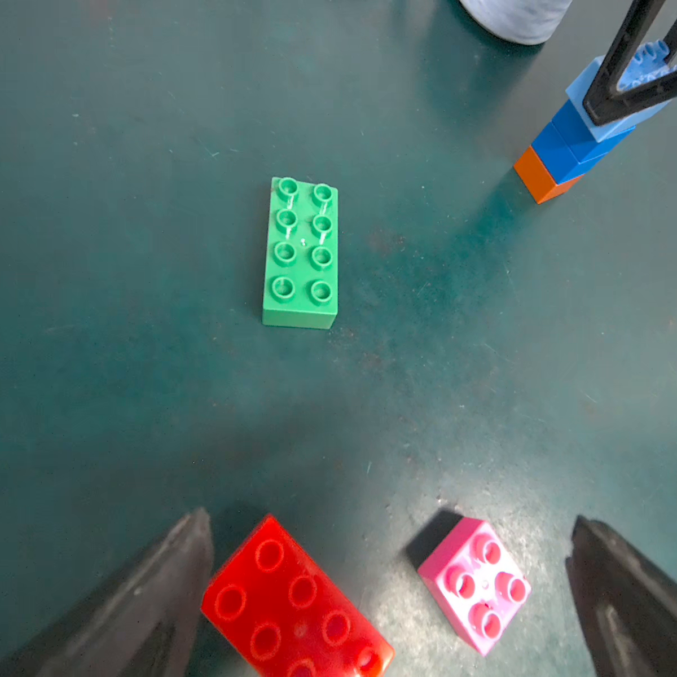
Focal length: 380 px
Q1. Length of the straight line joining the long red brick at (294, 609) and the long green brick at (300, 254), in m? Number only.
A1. 0.126

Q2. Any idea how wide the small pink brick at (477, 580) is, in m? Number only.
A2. 0.033

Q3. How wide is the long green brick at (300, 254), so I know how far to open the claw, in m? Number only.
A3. 0.029

